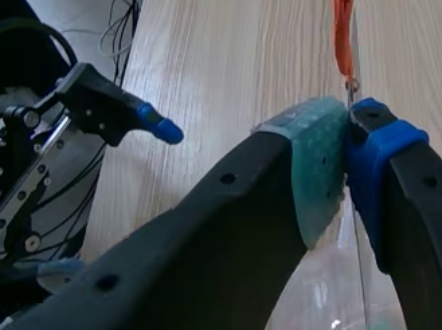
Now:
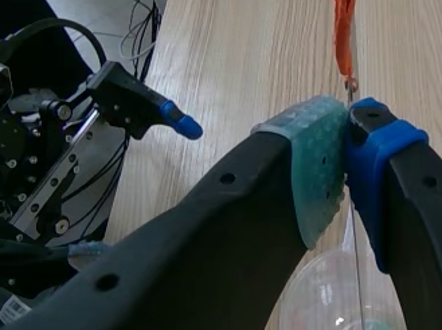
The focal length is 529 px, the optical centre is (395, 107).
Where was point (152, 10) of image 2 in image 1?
[132, 4]
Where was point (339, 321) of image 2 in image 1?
[335, 323]
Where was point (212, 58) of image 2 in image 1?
[195, 51]
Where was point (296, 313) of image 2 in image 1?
[290, 316]
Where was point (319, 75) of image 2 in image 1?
[307, 67]
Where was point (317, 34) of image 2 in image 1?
[304, 23]
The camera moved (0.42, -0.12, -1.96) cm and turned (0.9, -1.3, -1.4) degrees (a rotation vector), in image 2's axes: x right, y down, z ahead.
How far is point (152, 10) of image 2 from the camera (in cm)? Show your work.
Match in image 1: (132, 4)
Lens distortion: small
Without the rotation = (132, 4) rotated by (-0.9, 1.3, 1.4) degrees = (150, 8)
Shift in x = 150 − 152 = -2 px, too small to triangulate
Depth ≈ 156.3 cm
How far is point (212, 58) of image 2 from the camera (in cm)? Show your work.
Match in image 1: (195, 51)
Lens distortion: small
Without the rotation = (195, 51) rotated by (-0.9, 1.3, 1.4) degrees = (210, 55)
Shift in y = 55 − 58 = -3 px, too small to triangulate
Depth ≈ 53.4 cm
